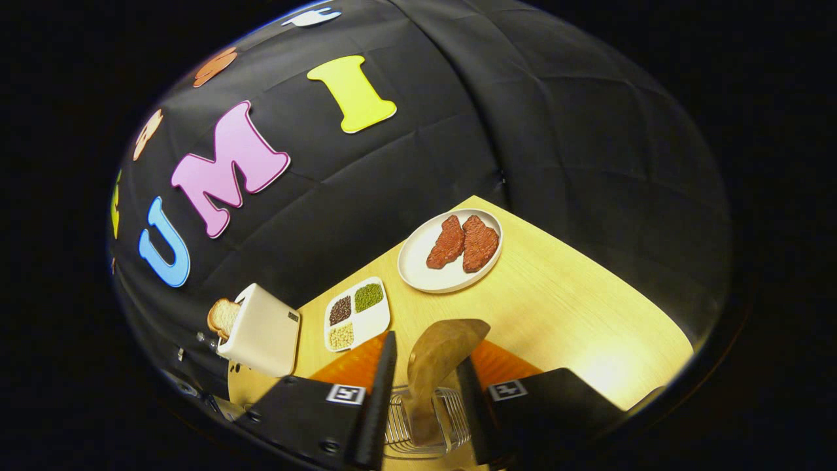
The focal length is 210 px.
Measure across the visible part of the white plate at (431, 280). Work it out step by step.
Actual size: about 21.0 cm
Edge pixels: (398, 269), (503, 234)
Apparent size = sqrt((503 - 398)^2 + (269 - 234)^2) = 111 px
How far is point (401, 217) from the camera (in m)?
0.61
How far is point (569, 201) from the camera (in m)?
0.57
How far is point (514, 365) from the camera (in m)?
0.08
